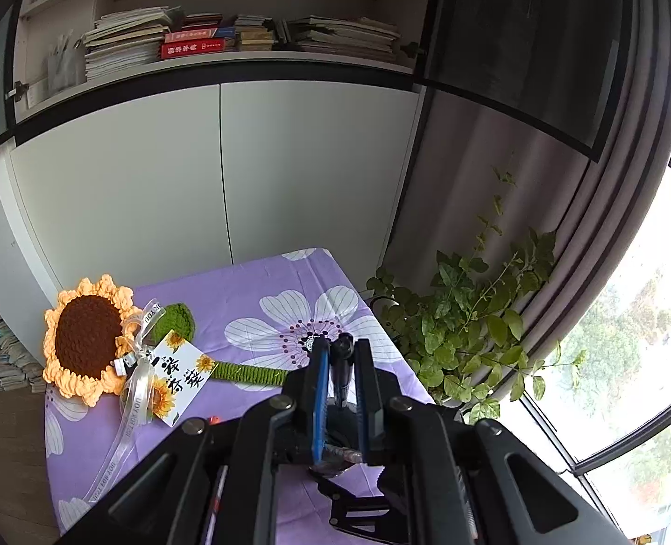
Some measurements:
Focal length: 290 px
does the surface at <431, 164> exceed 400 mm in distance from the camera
Yes.
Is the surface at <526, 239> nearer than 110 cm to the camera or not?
Yes.
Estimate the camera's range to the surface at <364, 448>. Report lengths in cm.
7.0 cm.
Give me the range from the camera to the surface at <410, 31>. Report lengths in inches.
The camera is 22.3 in from the surface at <410, 31>.
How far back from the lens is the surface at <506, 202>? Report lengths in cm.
The surface at <506, 202> sits about 58.1 cm away.
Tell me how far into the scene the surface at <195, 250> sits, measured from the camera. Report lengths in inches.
I'd estimate 26.5 in.
